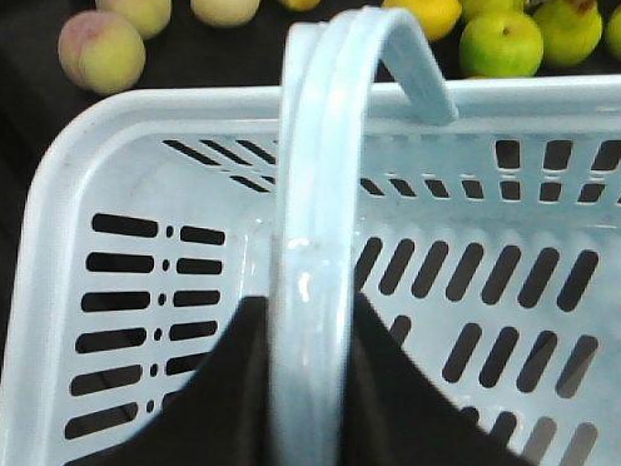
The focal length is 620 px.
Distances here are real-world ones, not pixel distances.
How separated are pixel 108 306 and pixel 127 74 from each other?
1.191 ft

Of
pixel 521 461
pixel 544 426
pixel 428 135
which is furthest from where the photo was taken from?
pixel 544 426

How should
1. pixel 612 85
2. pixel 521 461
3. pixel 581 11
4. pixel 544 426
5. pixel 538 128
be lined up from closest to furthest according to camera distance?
pixel 521 461 → pixel 612 85 → pixel 538 128 → pixel 544 426 → pixel 581 11

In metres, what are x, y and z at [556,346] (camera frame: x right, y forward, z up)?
(0.118, 0.307, -0.054)

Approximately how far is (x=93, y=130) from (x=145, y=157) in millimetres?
30

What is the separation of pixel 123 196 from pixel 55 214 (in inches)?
1.19

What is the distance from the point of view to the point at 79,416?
0.263 metres

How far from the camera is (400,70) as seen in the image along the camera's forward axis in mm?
157

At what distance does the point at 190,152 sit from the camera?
29.3 centimetres

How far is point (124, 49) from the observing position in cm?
57.5

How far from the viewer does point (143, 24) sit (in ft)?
2.016

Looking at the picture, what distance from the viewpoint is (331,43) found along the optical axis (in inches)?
4.14

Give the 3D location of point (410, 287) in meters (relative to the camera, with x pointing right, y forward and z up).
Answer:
(0.053, 0.333, -0.029)

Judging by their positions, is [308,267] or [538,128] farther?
[538,128]

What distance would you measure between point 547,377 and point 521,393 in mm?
15

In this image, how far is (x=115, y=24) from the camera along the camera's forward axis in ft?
1.882

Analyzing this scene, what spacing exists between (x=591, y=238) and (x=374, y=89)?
0.160 m

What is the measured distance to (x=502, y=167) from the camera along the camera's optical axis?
24.6cm

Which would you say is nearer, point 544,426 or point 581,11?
point 544,426

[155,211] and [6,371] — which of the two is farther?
[155,211]

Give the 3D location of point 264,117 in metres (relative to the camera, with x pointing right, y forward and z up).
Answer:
(-0.017, 0.233, 0.044)

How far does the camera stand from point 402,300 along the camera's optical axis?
33.2 cm

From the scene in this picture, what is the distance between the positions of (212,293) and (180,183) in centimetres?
7.3
